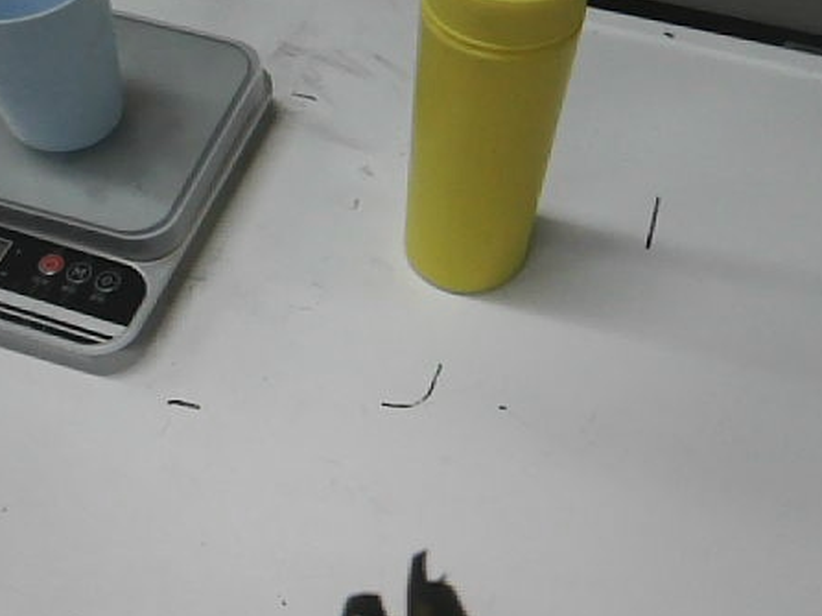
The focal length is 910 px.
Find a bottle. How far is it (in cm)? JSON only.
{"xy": [496, 50], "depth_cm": 33.1}
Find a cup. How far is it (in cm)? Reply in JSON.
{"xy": [37, 47], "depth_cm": 37.9}
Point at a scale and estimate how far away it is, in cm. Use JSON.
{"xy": [10, 244], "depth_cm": 43.6}
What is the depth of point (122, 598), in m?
0.373
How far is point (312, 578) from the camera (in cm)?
38.1
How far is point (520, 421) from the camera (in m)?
0.424
